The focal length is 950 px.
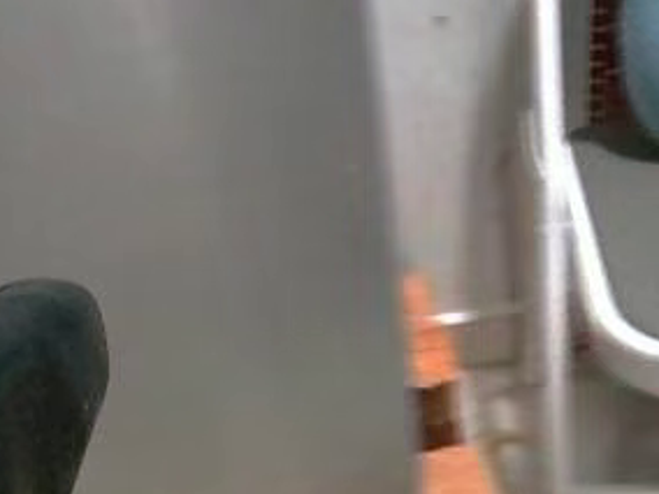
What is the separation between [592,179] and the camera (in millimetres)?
810

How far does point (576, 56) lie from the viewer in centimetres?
84.7

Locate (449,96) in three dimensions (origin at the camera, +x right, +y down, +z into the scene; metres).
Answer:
(0.126, -0.159, 1.016)

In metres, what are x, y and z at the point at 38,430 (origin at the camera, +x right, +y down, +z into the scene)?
(-0.025, 0.015, 0.080)

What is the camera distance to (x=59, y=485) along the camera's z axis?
0.288 ft

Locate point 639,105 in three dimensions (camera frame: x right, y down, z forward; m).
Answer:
(0.262, -0.119, 0.808)

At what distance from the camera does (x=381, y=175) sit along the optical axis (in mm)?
534

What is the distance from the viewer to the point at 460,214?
110.6cm

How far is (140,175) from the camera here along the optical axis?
0.51 m

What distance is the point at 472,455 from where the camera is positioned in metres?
0.85

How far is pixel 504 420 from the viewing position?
112.0 cm

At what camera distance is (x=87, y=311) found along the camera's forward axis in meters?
0.10
